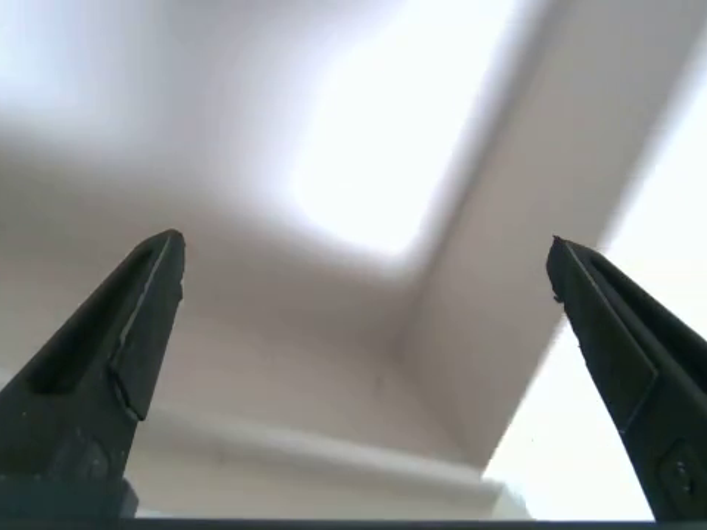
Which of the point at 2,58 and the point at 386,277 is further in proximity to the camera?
the point at 386,277

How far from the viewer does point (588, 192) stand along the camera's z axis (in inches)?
9.58

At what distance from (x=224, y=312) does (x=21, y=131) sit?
0.165 m

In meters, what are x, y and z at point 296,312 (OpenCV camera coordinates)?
(-0.042, 0.035, 0.353)

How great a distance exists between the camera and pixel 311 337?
35.1 cm

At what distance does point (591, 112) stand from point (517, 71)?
0.089m

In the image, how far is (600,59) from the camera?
0.849ft

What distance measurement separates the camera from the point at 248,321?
33.4cm

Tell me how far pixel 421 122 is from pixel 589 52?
0.107 meters

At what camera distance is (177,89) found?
0.285 meters

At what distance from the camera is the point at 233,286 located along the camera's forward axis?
332 mm

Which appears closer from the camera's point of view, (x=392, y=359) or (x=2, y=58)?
(x=2, y=58)

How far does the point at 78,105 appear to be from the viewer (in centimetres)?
27.3

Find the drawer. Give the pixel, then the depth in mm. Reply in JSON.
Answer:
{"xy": [426, 309], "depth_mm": 355}

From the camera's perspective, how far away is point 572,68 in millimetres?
277

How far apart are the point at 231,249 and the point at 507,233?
0.178 meters

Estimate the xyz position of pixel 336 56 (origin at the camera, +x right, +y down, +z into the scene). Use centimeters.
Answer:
(-1.1, -13.3, 30.5)
